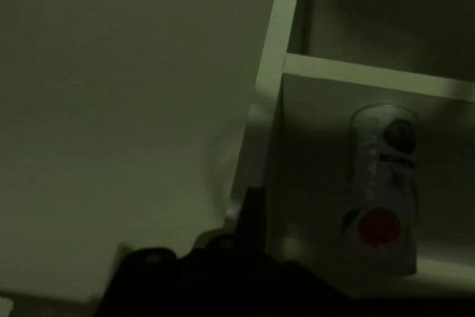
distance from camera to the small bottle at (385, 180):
222 millimetres
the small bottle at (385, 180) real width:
35 millimetres
